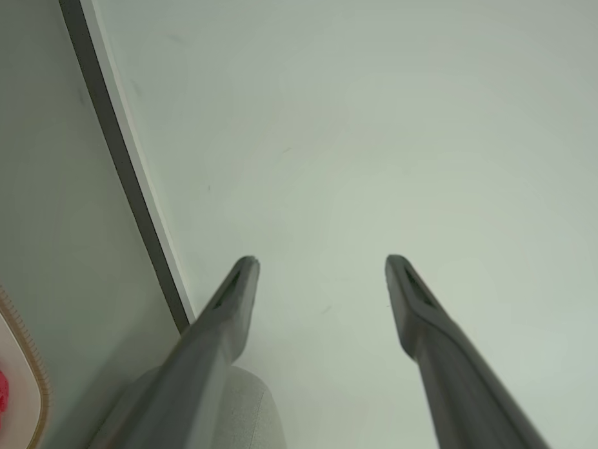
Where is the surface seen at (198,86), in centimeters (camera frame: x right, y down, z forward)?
(-18.5, -25.5, 59.7)

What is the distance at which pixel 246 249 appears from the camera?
2.479ft

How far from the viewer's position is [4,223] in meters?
0.469

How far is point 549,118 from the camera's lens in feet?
1.775

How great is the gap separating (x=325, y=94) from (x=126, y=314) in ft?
2.103

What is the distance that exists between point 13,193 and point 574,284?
112.0 centimetres

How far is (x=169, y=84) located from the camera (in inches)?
23.68

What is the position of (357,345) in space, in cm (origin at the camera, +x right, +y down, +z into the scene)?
(16.5, 33.9, 85.7)

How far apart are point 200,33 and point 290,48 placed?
6.23 inches

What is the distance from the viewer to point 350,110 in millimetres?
582

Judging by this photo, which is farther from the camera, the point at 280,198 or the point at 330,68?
the point at 280,198

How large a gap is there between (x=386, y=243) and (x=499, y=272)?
27.6cm

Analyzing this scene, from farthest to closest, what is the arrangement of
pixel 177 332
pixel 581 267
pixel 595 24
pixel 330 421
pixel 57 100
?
pixel 330 421 > pixel 177 332 > pixel 581 267 > pixel 57 100 > pixel 595 24

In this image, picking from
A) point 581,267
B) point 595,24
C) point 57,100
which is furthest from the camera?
point 581,267

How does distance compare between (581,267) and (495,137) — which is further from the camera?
(581,267)

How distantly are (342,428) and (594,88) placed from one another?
1.159 meters

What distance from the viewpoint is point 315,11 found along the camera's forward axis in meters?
0.519

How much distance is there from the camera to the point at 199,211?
28.46 inches

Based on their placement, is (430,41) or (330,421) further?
(330,421)

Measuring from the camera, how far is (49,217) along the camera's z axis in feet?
1.788

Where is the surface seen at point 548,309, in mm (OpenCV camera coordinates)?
(617, 209, 724)

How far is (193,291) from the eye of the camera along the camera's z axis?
84.1cm

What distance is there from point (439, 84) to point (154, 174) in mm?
594
